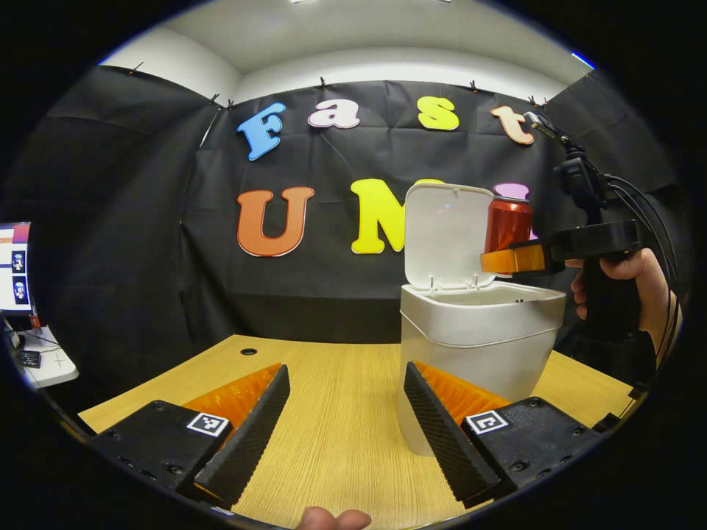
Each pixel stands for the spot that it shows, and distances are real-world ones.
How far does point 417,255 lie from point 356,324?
437mm

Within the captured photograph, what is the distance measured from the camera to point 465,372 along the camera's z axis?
19.1 centimetres

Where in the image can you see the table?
(331, 449)

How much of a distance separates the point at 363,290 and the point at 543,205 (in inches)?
32.30

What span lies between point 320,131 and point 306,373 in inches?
36.78

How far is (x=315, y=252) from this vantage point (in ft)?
2.460

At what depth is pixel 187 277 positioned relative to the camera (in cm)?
70.7

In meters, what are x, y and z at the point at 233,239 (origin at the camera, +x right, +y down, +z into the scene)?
(-0.434, -0.107, 0.767)

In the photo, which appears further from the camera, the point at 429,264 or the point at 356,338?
the point at 356,338

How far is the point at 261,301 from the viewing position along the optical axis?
73.3 centimetres

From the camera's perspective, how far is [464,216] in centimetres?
35.6

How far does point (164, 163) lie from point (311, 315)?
85.2cm

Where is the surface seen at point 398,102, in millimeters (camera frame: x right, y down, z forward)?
(192, -773, 749)

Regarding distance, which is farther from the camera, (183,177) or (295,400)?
(183,177)

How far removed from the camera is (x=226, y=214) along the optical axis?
0.761m

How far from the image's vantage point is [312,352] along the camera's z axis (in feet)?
2.073

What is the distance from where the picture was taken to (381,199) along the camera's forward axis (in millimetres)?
747

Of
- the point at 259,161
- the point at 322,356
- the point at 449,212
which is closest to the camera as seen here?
the point at 449,212
